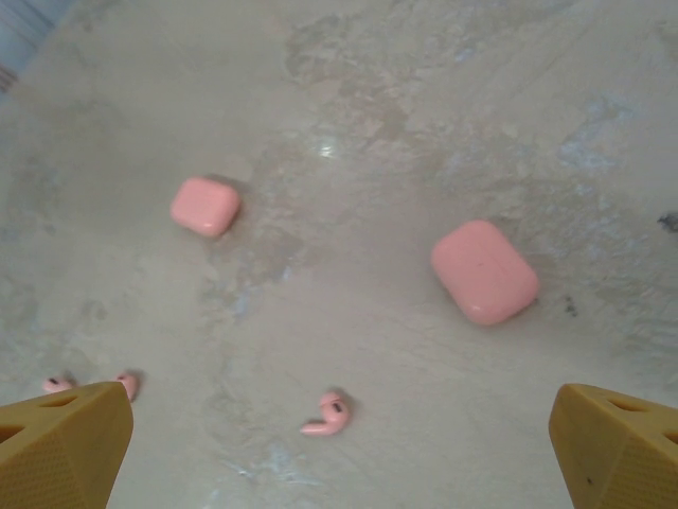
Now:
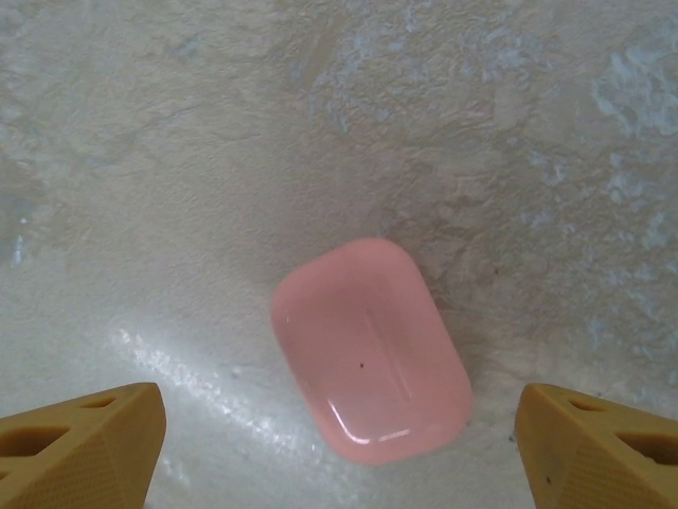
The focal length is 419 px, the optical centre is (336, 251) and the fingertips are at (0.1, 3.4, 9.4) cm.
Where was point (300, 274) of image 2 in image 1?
[442, 241]
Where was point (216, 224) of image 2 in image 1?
[395, 239]
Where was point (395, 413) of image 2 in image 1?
[499, 284]
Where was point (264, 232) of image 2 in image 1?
[418, 238]
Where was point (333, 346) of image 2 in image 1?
[464, 260]
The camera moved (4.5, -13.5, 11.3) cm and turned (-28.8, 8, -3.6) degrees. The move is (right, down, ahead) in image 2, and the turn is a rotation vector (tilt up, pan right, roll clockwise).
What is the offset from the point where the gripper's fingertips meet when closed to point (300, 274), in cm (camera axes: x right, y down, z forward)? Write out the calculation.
Same point in image 1: (442, 241)
Lens distortion: small
Corrected for the turn = (442, 241) rotated by (28.8, -8, 3.6) degrees = (399, 17)
Disparity in y = 17 - 274 = -257 px
Pixels from centre = 17 - 251 = -234 px
Depth = (focal length * move down - pixels from centre * move ahead) / disparity = (419 * (-13.5) - (-234) * 11.3) / (-257) = (-5656.5 - (-2644.2)) / (-257) = -3012.3 / (-257) = 11.7 cm
Right of the camera = (x - centre x) * depth / focal length = (300 - 336) * 11.7 / 419 = -1.0 cm
Down from the camera = (y - centre y) * depth / focal length = (274 - 251) * 11.7 / 419 = 0.6 cm
Offset = (right, down, depth) - fingertips = (-1.0, 0.6, 11.7) - (0.1, 3.4, 9.4) = (-1.1, -2.8, 2.3) cm
Between the fingers? no
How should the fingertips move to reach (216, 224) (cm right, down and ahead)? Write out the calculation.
Same point in image 1: (395, 239)
Lens distortion: small
Corrected for the turn = (395, 239) rotated by (28.8, -8, 3.6) degrees = (348, 9)
Disparity in y = 9 - 224 = -215 px
Pixels from centre = 9 - 251 = -242 px
Depth = (focal length * move down - pixels from centre * move ahead) / disparity = (419 * (-13.5) - (-242) * 11.3) / (-215) = (-5656.5 - (-2734.6)) / (-215) = -2921.9 / (-215) = 13.6 cm
Right of the camera = (x - centre x) * depth / focal length = (216 - 336) * 13.6 / 419 = -3.9 cm
Down from the camera = (y - centre y) * depth / focal length = (224 - 251) * 13.6 / 419 = -0.9 cm
Offset = (right, down, depth) - fingertips = (-3.9, -0.9, 13.6) - (0.1, 3.4, 9.4) = (-4.0, -4.3, 4.2) cm
Between the fingers? no
